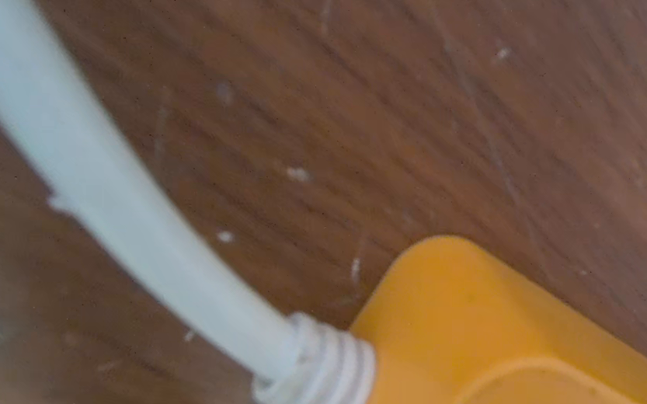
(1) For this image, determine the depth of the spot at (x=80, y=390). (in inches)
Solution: 3 inches.
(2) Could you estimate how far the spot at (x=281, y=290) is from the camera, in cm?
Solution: 8 centimeters.
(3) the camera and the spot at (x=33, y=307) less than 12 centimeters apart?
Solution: Yep.
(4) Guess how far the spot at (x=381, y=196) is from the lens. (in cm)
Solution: 8 centimeters.
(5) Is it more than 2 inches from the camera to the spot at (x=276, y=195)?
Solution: Yep.
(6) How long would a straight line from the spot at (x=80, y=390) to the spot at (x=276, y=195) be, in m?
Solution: 0.04 meters.
